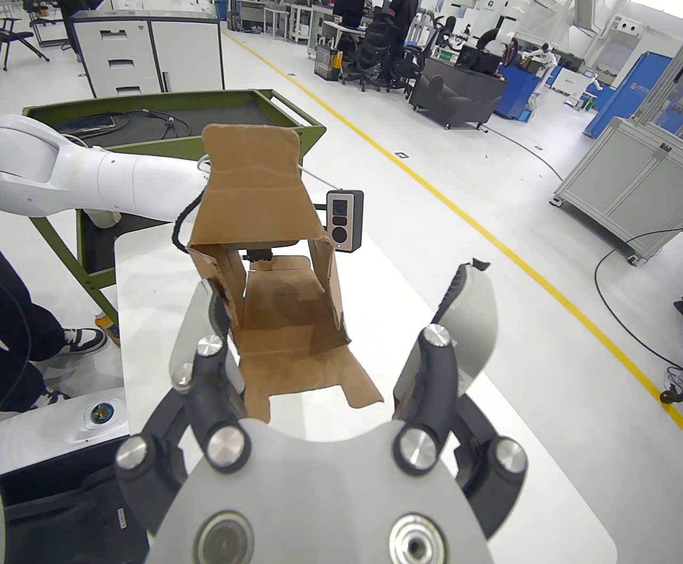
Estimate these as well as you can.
Input: Along the viewing direction, how far away is the carton at pixel (x=267, y=213)? Answer in centimeters. No need to be exact.
Output: 13cm
Input: Along the viewing direction, how far away is the spot at pixel (x=442, y=410)? Answer in centimeters. No need to be exact.
Output: 6cm
Input: Along the viewing direction, how far away is the spot at pixel (x=100, y=90)? Answer in centimeters. No need to be exact.
Output: 109cm
Input: Along the viewing direction, how far away is the spot at pixel (x=223, y=216)? Answer in centimeters. No need to be exact.
Output: 13cm
Input: Along the viewing direction, how far away is the spot at pixel (x=235, y=54)? Answer in centimeters. No need to be exact.
Output: 324cm
